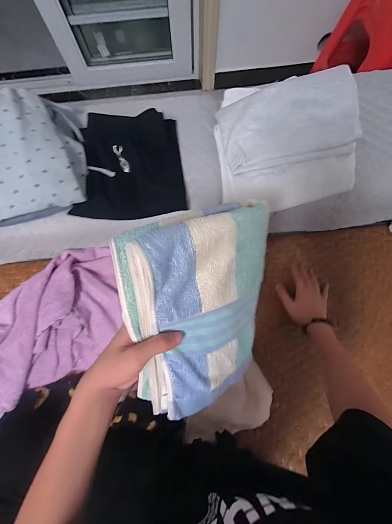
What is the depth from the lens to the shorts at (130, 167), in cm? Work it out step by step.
Edge pixels: (72, 208), (188, 208)
Real size parallel to the image plane: about 23.9 cm
Size in the image = 188 - 72 = 116 px
Focal length: about 240 px
Depth = focal length * real size / size in the image = 240 * 23.9 / 116 = 49.4 cm
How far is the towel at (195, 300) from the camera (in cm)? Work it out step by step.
Edge pixels: (188, 214), (188, 417)
Real size parallel to the image plane: about 23.8 cm
Size in the image = 417 - 214 = 203 px
Depth = focal length * real size / size in the image = 240 * 23.8 / 203 = 28.1 cm
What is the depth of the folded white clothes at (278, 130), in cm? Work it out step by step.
Edge pixels: (213, 131), (362, 131)
Real size parallel to the image plane: about 29.3 cm
Size in the image = 362 - 213 = 149 px
Depth = focal length * real size / size in the image = 240 * 29.3 / 149 = 47.2 cm
